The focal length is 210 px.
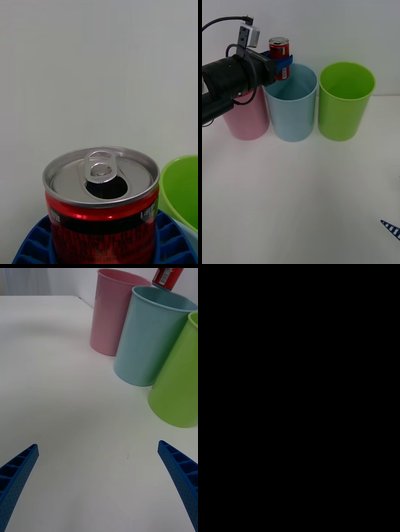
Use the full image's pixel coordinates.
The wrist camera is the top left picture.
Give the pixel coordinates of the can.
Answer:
(102, 225)

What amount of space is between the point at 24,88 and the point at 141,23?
0.521 ft

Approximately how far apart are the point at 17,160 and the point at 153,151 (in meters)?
0.26

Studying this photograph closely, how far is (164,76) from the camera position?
32.5 cm

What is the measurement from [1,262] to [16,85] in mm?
229

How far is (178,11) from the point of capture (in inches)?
11.26

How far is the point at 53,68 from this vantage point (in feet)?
0.68

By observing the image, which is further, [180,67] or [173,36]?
[180,67]

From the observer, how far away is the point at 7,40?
0.574ft

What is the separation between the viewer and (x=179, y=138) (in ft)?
1.47

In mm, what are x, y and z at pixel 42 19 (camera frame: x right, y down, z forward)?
(-47, -95, 185)

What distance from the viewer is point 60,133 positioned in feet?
0.80

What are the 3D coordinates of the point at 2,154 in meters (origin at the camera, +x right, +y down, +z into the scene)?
(-0.095, 0.023, 0.209)

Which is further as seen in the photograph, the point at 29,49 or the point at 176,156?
the point at 176,156

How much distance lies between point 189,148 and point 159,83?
0.26m

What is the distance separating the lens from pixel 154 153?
40.4 centimetres

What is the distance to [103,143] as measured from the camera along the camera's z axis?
297mm

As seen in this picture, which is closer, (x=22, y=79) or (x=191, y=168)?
(x=22, y=79)
